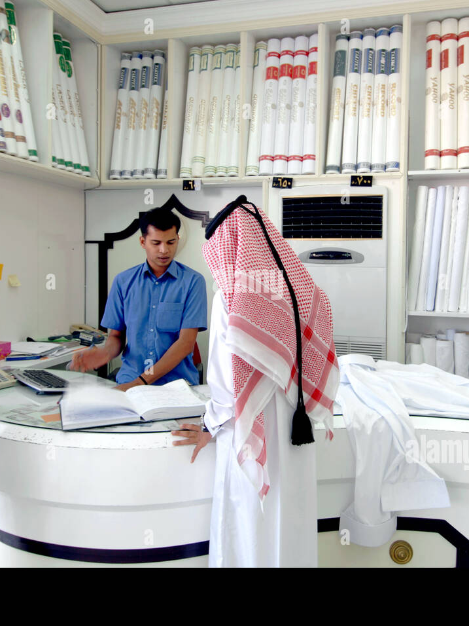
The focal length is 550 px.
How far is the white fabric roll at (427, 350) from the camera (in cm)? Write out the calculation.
Edge pixels: (428, 334), (427, 364)
Real size: about 17.3 cm
Size in the image = sqrt((428 - 427)^2 + (364 - 334)^2) = 30 px
Depth = focal length * real size / size in the image = 550 * 17.3 / 30 = 317.2 cm
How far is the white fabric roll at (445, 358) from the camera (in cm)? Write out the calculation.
Edge pixels: (445, 339), (445, 371)
Real size: about 18.4 cm
Size in the image = 371 - 339 = 32 px
Depth = focal length * real size / size in the image = 550 * 18.4 / 32 = 316.2 cm
